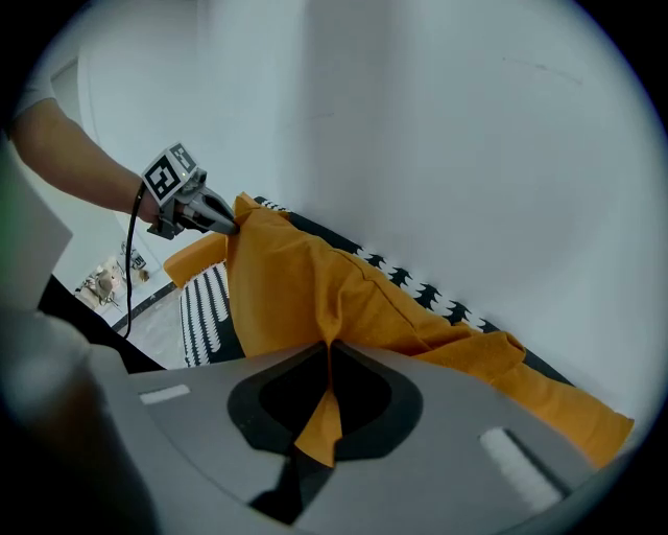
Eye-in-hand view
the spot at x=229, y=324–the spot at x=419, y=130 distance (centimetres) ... 75.1
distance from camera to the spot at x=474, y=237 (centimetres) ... 18.4
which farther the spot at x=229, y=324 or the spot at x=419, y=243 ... spot at x=229, y=324
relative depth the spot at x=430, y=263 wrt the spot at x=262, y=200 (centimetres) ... -47.5
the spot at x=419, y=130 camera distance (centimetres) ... 16.7
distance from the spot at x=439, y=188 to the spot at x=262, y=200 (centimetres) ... 78.5
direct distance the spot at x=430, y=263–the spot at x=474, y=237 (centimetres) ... 9.4
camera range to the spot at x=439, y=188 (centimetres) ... 19.3
